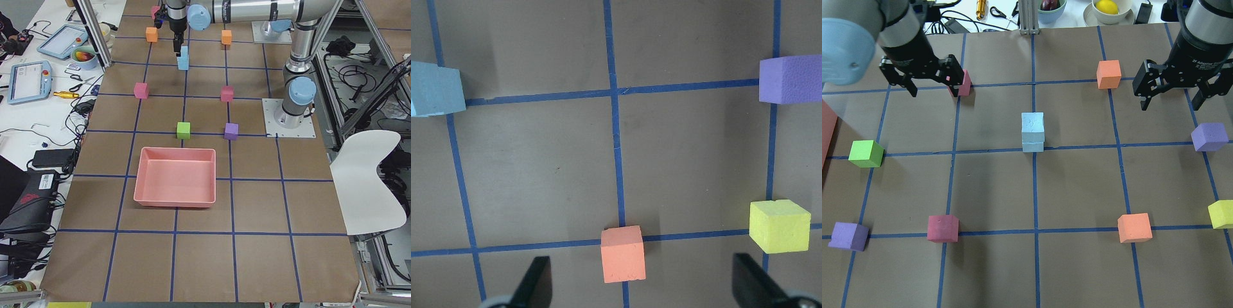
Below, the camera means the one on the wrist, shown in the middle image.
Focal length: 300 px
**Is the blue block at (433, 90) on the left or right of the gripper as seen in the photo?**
left

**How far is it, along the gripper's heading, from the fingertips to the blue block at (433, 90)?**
0.220 m

